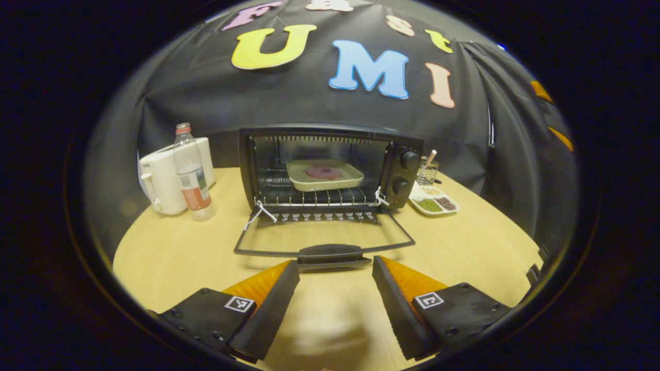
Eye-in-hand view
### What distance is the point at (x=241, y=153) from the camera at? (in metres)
0.258 m.

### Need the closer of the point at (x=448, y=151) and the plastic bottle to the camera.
The plastic bottle.

